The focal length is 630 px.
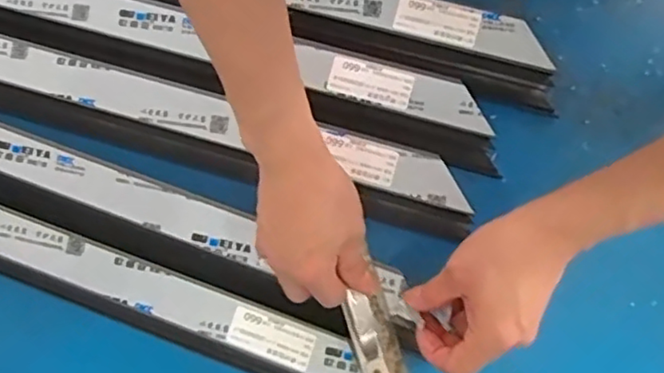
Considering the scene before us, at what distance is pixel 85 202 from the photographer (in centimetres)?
52.2

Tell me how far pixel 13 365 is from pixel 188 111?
0.288 m

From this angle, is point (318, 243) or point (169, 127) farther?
point (169, 127)

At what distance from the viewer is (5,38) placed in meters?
0.527

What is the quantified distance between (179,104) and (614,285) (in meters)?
0.409

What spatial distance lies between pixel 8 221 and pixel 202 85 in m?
0.205

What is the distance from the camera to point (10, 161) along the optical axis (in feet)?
1.712

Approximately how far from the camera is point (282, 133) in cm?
40.6

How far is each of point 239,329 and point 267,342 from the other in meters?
0.026

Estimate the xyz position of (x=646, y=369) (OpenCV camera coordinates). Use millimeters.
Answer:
(269, 157, 587)

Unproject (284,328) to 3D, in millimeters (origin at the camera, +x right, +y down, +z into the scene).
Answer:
(-40, 116, 520)

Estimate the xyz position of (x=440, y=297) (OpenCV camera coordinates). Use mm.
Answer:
(79, 82, 482)

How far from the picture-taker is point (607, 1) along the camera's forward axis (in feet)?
1.975

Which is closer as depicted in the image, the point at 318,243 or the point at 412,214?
the point at 318,243

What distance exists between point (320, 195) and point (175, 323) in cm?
18.8

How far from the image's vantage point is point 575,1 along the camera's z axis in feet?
1.970

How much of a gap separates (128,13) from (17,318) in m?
0.299

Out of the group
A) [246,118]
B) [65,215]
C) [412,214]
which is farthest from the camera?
[412,214]

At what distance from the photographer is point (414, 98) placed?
0.541 metres

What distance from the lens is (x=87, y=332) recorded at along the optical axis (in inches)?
21.64

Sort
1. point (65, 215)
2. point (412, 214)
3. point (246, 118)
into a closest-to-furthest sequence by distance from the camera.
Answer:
point (246, 118) → point (65, 215) → point (412, 214)

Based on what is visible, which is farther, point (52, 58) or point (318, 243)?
point (52, 58)

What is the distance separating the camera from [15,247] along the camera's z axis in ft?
1.691
